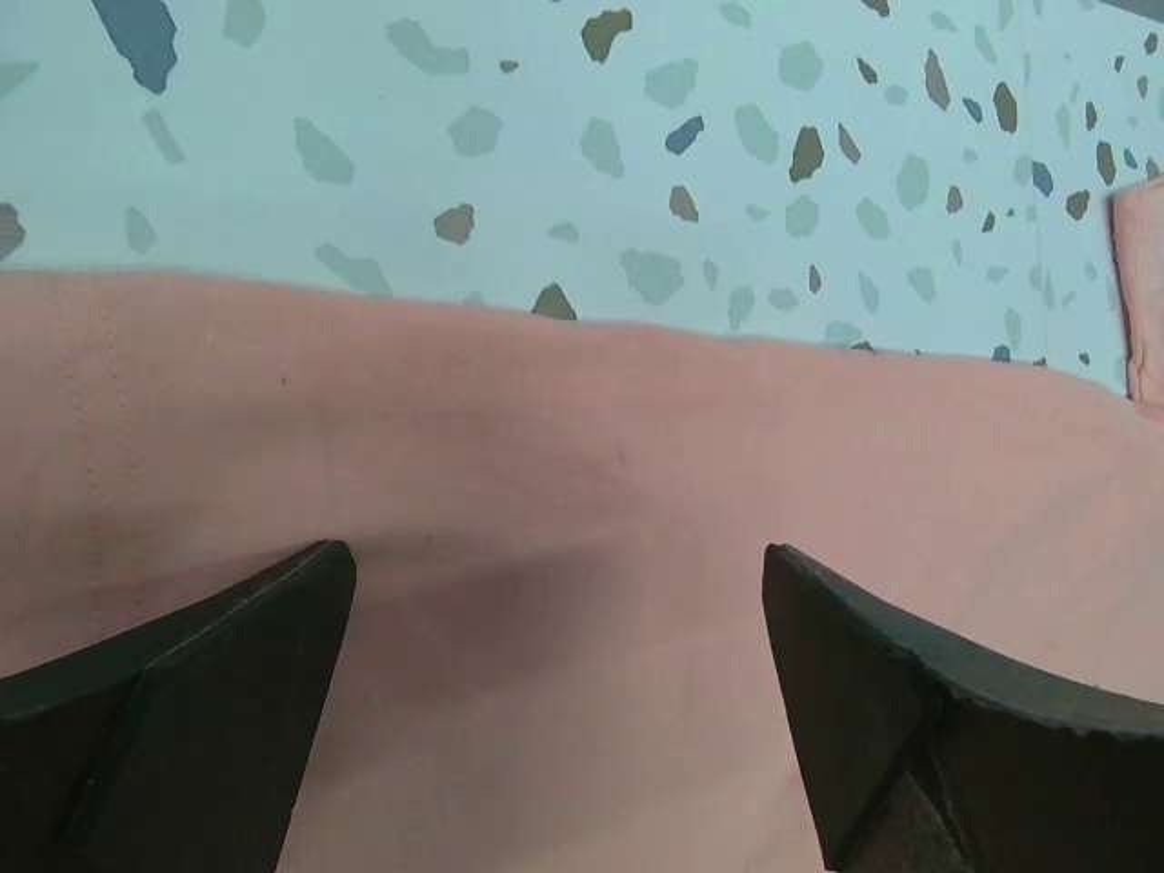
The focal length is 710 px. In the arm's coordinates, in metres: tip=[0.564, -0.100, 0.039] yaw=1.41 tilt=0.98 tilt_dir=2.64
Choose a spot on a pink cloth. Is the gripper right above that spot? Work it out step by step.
Pink cloth: at (559, 499)
Going straight down, the gripper lands at: (512, 549)
Offset right in the image: about 0.012 m
Offset up in the image: about 0.011 m
Image right, in the arm's axes = (cos(yaw), sin(yaw)) = (cos(1.41), sin(1.41)) = (0.160, 0.987)
Image up, in the arm's axes = (-sin(yaw), cos(yaw)) = (-0.987, 0.160)
Move = offset right * image right + offset up * image up = 0.012 * (0.160, 0.987) + 0.011 * (-0.987, 0.160) = (-0.009, 0.014) m
Target = tip + move = (0.564, -0.100) + (-0.009, 0.014) = (0.555, -0.086) m
Length of the move = sqrt((-0.009)^2 + 0.014^2) = 0.017 m
Lined up (within 0.02 m)? 0.017 < 0.02, so yes
